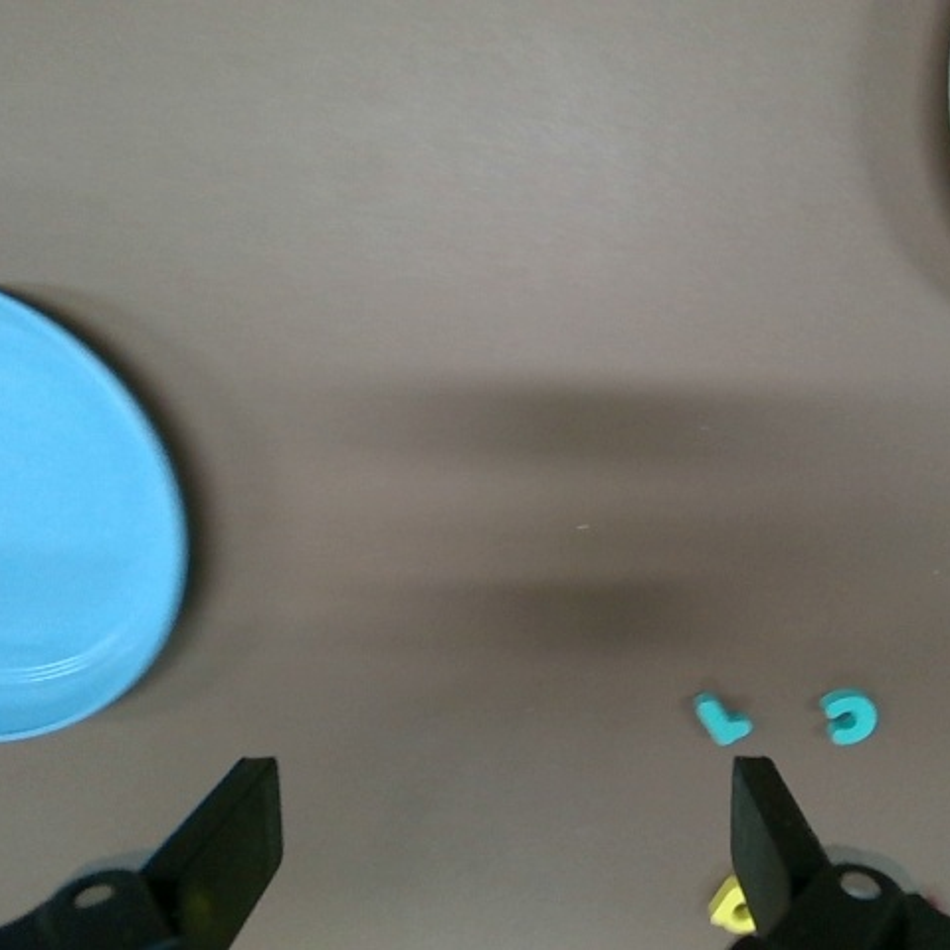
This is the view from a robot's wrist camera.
For the TCP to aim directly at the round blue plate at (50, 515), the required in-plane correction is 0.205 m to the left and 0.035 m up.
